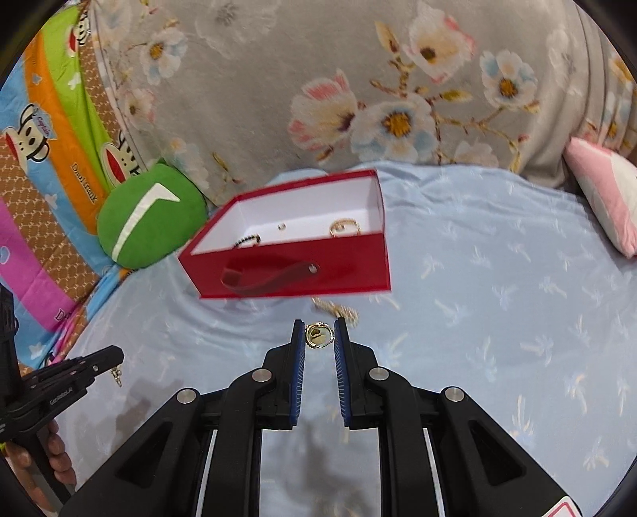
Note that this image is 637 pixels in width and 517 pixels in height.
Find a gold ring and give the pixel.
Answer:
[318, 335]

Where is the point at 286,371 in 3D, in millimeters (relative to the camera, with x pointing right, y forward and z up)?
(-11, 79, -36)

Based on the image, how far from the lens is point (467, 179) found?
45.8cm

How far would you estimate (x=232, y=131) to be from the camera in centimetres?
53.8

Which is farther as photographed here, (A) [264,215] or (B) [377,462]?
(A) [264,215]

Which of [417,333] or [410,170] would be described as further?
[410,170]

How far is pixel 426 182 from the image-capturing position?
489mm

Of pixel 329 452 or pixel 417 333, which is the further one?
pixel 417 333

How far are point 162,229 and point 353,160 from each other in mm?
554

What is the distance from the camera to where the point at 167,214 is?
594 millimetres

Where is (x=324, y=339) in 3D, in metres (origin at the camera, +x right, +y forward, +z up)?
(0.002, 0.128, -0.039)

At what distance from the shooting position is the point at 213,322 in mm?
348

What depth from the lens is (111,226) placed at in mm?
515

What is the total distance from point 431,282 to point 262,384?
0.301 m

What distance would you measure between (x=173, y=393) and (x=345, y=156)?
1.999 ft

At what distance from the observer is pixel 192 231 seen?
0.652 metres

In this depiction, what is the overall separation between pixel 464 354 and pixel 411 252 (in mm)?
197

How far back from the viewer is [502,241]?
341 millimetres
